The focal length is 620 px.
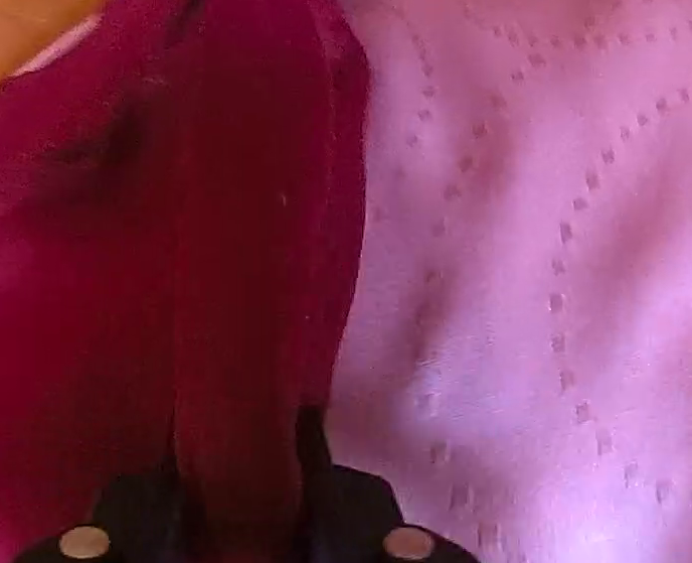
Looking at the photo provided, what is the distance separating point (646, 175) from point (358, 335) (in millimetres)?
73

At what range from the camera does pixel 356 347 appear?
0.456ft

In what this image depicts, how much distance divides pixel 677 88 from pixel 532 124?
0.039 m

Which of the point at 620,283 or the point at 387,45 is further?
the point at 387,45

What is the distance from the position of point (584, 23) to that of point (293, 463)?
0.454 ft

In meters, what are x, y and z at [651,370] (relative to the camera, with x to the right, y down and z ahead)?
(0.056, 0.016, 0.103)

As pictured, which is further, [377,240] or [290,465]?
[377,240]

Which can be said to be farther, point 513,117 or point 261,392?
point 513,117

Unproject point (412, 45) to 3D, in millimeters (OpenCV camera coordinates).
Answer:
(23, -74, 187)

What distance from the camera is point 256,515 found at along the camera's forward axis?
9.5 cm

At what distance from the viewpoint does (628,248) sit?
0.115 meters

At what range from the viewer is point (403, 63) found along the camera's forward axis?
0.183 m

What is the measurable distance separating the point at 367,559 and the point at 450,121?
0.386ft

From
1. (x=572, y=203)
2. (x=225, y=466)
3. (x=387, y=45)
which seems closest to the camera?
(x=225, y=466)

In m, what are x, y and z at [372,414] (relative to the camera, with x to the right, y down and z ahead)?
(0.006, 0.028, 0.128)

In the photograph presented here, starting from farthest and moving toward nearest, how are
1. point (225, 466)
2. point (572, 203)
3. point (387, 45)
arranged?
point (387, 45) > point (572, 203) > point (225, 466)

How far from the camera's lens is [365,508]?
0.084m

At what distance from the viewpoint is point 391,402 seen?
0.417ft

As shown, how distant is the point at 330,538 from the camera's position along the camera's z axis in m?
0.077

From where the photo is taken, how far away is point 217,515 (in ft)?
0.309

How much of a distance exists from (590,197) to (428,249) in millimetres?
39

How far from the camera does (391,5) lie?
21.0 centimetres

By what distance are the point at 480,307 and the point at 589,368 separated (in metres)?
0.028
